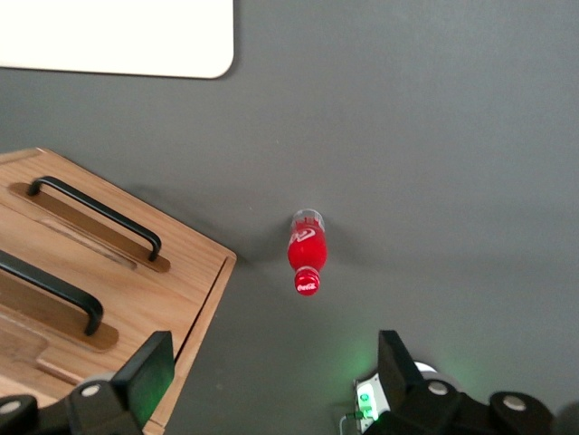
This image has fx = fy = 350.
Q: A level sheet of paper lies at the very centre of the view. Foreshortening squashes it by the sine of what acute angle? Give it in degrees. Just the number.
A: 68
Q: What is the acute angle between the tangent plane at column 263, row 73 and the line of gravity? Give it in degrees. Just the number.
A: 90
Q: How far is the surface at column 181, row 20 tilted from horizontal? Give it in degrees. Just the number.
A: 1
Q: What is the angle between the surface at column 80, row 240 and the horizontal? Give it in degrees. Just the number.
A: 89
